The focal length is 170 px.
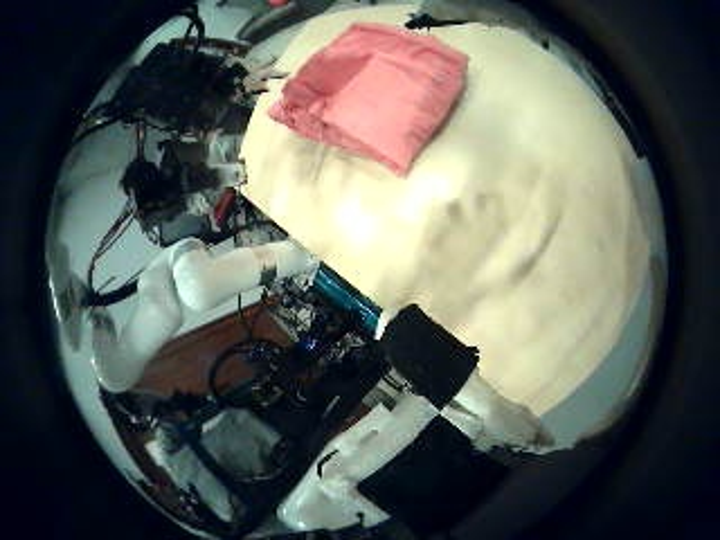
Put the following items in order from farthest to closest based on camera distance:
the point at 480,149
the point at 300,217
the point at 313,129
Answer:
the point at 300,217, the point at 313,129, the point at 480,149

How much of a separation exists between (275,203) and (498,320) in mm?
574

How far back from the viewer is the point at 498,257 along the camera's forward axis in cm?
20.8

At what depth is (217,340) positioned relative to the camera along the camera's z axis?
1.175 meters

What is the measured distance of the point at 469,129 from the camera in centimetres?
17.9

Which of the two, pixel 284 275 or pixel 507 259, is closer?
pixel 507 259

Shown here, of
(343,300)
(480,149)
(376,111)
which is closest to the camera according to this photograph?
(480,149)

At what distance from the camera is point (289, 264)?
0.393 meters

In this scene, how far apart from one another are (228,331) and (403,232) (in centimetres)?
175.6

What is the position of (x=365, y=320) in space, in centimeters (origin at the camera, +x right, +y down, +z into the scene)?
(2.9, 14.3, 42.9)

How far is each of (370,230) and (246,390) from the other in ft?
2.350

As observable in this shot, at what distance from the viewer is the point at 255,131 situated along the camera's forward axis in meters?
0.421

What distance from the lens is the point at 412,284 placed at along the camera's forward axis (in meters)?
0.293

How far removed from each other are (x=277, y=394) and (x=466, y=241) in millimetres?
372

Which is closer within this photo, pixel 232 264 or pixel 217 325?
pixel 232 264

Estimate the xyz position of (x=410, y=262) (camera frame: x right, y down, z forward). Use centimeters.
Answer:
(9.7, -0.6, 28.5)

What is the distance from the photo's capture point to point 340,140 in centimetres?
26.2

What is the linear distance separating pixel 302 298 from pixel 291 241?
0.204m

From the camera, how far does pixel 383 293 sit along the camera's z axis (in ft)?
1.076

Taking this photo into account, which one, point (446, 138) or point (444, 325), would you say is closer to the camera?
point (446, 138)

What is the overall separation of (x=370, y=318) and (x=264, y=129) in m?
0.645

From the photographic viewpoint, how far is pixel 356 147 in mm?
254

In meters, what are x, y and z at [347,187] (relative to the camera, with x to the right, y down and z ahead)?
(-0.013, -0.150, 0.311)
